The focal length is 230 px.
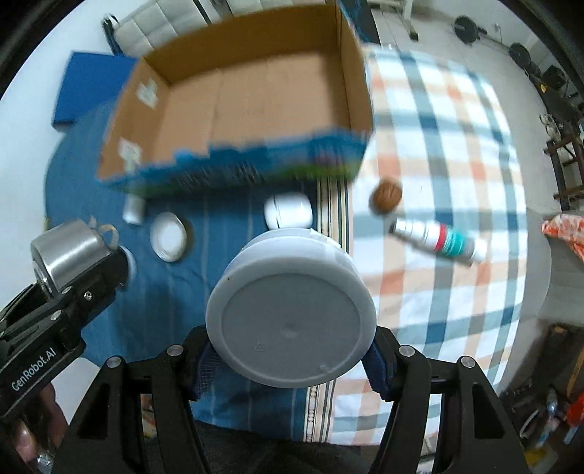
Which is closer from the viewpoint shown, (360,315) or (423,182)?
(360,315)

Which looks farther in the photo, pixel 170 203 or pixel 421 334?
pixel 170 203

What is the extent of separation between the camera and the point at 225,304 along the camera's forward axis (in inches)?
2.99

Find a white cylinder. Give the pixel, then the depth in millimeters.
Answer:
(133, 210), 311 millimeters

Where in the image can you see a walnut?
(386, 197)

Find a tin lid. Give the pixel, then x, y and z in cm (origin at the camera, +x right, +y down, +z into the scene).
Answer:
(169,237), at (-17.7, -1.5, 29.7)

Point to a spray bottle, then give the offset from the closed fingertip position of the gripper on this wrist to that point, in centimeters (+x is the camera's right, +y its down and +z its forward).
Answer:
[438, 241], offset (18.0, -4.4, 10.2)

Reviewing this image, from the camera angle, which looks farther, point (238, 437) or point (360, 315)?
point (238, 437)

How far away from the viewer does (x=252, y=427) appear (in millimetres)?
285

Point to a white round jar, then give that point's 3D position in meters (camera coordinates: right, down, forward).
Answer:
(292, 314), at (0.001, 0.023, 0.076)

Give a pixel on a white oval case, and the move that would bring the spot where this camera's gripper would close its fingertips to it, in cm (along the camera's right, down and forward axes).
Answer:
(288,212), offset (-0.2, -8.0, 14.3)

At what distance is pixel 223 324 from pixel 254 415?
0.317 metres

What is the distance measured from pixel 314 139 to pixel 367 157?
0.410 feet

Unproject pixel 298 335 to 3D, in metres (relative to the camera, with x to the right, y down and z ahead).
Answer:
(0.003, 0.032, 0.079)

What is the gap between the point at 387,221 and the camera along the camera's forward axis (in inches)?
10.19

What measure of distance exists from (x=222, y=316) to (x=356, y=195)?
236 mm

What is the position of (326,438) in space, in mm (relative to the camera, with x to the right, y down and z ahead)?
(59, 307, 259)

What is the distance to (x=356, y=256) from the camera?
0.870 feet

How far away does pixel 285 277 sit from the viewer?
7.3cm

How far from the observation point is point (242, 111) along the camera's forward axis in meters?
0.298

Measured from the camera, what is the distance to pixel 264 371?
0.084 meters

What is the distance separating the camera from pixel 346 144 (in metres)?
0.181

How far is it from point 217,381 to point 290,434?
0.490ft
